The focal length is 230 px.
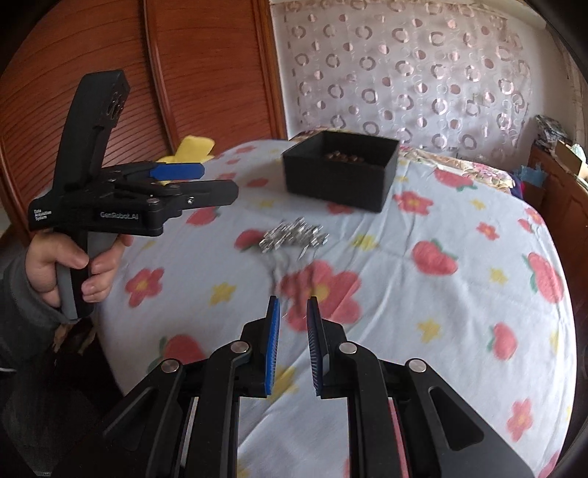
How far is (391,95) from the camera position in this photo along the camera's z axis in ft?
4.934

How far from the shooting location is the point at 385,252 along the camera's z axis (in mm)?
200

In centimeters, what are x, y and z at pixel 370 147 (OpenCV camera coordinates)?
(11.7, -15.2, 30.5)

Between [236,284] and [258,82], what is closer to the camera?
[236,284]

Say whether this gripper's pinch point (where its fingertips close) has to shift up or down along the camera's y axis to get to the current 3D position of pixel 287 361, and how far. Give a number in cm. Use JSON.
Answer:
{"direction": "down", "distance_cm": 3.9}

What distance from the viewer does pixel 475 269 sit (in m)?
0.166

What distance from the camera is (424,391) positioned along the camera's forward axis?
5.1 centimetres

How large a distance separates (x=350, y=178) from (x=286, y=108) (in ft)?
7.654

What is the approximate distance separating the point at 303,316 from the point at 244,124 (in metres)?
1.219

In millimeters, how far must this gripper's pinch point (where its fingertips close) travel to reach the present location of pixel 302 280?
59

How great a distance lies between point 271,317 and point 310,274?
0.097 metres

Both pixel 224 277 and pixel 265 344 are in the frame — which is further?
pixel 224 277

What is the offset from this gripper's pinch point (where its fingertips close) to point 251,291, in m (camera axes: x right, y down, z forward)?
(-0.035, 0.000, 0.055)

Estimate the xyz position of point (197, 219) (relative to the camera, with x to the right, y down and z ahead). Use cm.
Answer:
(-12.6, -3.8, 28.1)

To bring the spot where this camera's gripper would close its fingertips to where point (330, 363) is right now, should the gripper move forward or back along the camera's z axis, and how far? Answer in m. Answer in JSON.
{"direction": "back", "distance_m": 0.056}

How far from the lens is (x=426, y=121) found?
1.489 metres

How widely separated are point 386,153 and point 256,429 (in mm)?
351

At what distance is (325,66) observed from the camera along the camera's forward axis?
5.211 feet

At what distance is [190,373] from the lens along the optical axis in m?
0.067

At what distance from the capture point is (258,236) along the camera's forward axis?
23.8cm

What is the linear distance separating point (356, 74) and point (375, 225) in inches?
80.54

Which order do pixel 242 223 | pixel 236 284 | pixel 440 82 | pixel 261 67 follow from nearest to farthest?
pixel 236 284
pixel 242 223
pixel 261 67
pixel 440 82

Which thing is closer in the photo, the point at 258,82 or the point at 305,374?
the point at 305,374

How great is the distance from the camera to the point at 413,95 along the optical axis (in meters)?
1.391

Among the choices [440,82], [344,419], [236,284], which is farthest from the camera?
[440,82]

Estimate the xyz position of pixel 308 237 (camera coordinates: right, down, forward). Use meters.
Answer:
(0.015, -0.010, 0.217)

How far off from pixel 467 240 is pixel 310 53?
7.470 feet
